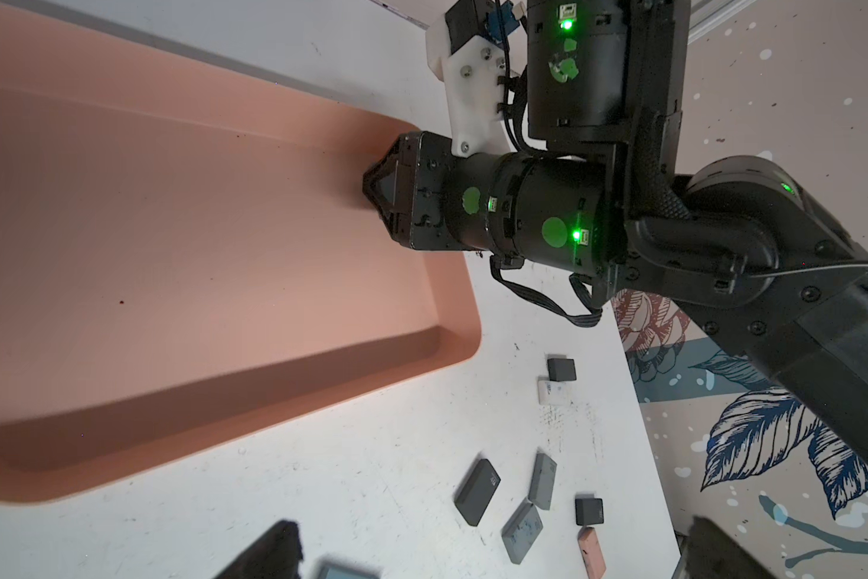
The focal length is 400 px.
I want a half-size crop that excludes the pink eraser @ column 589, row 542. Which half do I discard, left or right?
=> right
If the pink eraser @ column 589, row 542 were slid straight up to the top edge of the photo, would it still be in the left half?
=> no
